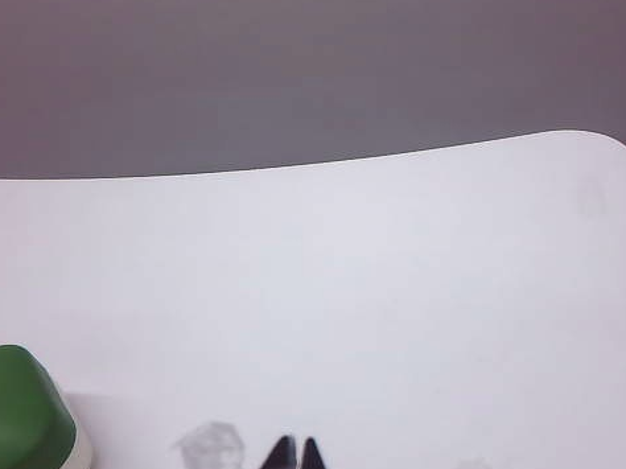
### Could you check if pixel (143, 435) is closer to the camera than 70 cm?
yes

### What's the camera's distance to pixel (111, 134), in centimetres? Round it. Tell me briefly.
From the viewpoint of this photo, pixel (111, 134) is 99 cm away.

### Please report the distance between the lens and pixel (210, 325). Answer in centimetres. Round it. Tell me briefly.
Looking through the camera, pixel (210, 325) is about 38 cm away.

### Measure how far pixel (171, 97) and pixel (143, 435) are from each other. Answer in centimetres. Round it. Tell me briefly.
A straight line from pixel (171, 97) to pixel (143, 435) would be 66 cm long.

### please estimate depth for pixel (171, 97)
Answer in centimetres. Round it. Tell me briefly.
Along the camera's viewing axis, pixel (171, 97) is 90 cm out.

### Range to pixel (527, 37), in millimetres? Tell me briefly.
Pixel (527, 37) appears at a camera distance of 706 mm.

